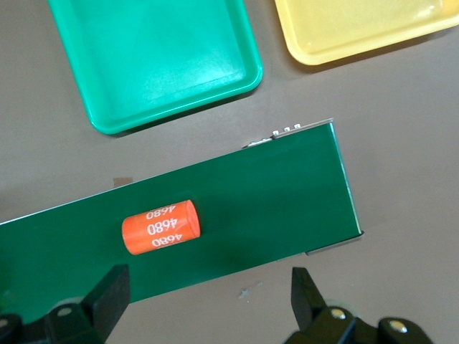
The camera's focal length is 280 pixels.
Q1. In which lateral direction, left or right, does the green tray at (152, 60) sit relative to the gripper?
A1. left

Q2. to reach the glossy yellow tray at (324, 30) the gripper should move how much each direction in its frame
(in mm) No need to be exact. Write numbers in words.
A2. one hundred forty-nine millimetres to the right, then two hundred thirty-eight millimetres up, then two hundred sixty-four millimetres forward

